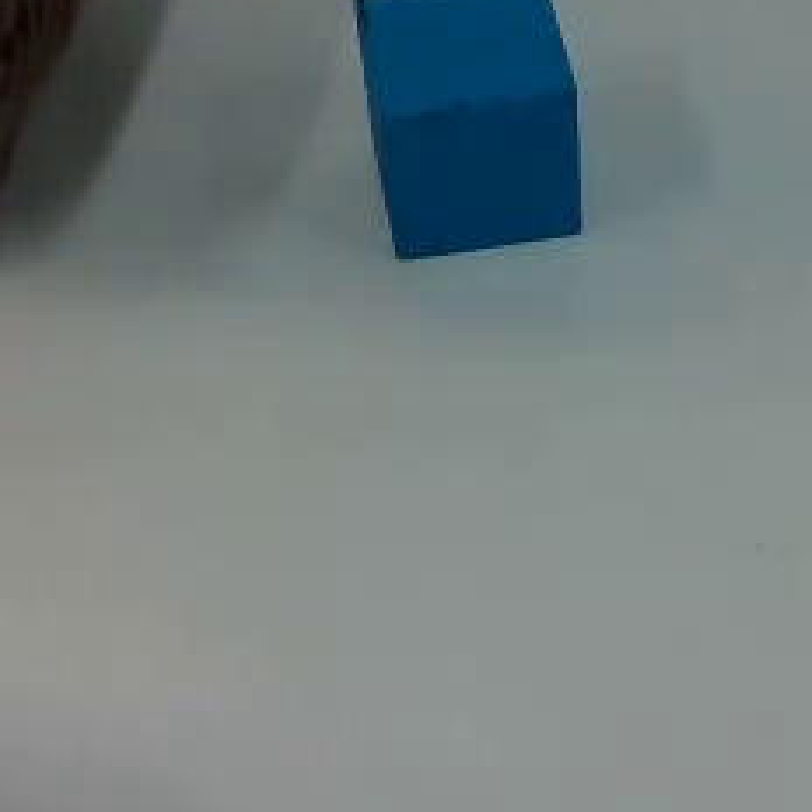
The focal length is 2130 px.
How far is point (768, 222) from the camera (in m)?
0.556
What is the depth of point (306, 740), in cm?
45.4
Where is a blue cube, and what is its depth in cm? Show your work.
Pixel: (474, 113)
Edge pixels: (372, 130), (580, 98)
Size in the image = √((580 − 372)² + (130 − 98)²) = 210 px
Real size ≈ 5.1 cm
Depth = focal length × real size / size in the image = 2130 × 5.1 / 210 = 51.7 cm
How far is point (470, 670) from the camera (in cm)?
46.5
